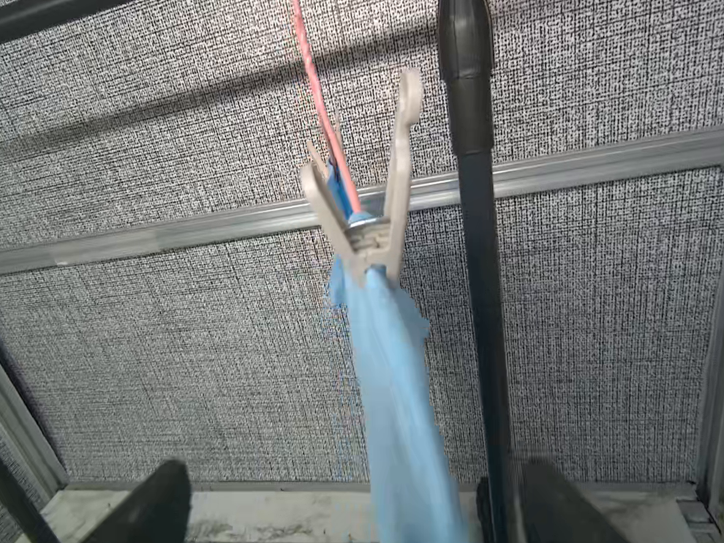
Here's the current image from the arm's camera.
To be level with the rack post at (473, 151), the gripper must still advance nineteen centimetres.
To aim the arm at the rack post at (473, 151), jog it seven centimetres right and three centimetres up.
